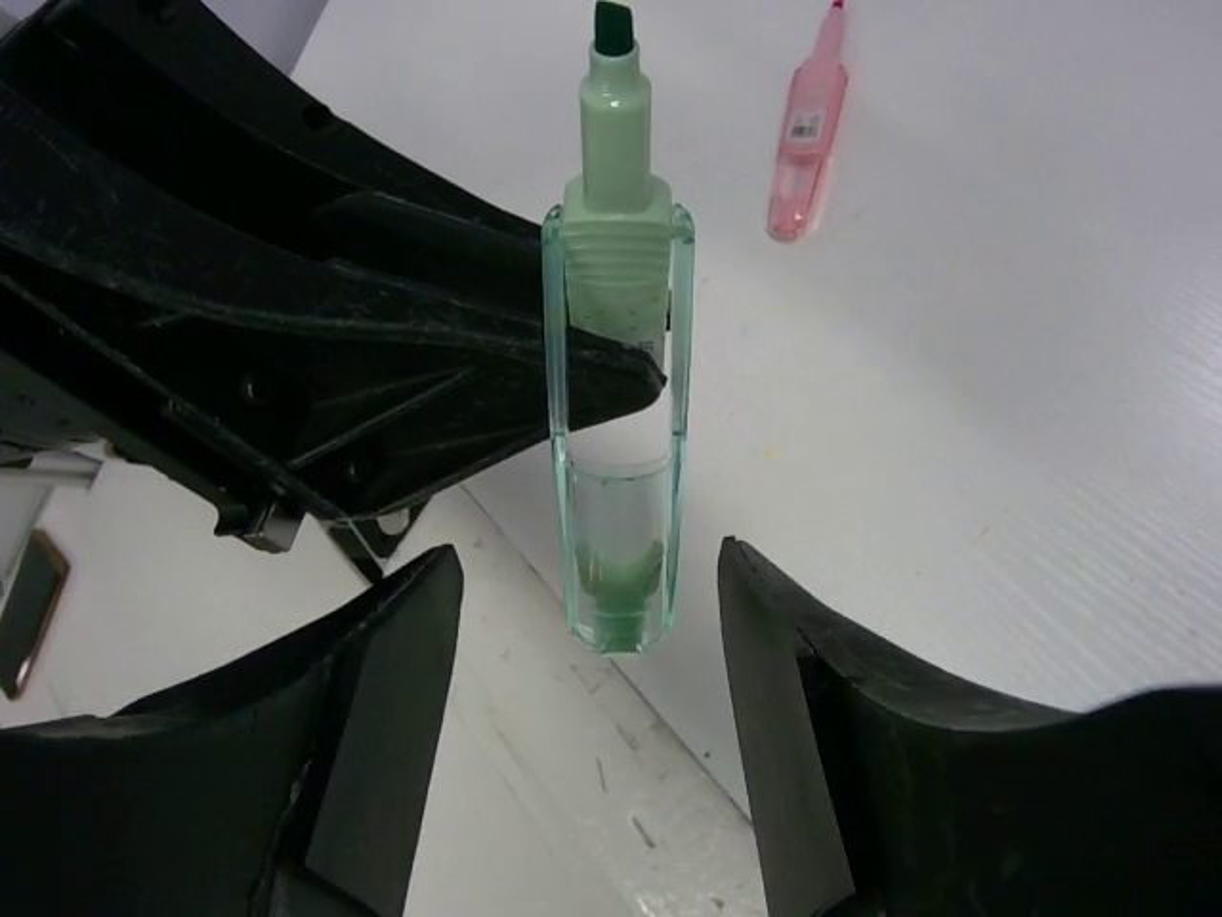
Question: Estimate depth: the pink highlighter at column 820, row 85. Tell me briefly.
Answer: The pink highlighter at column 820, row 85 lies at roughly 36.0 cm from the camera.

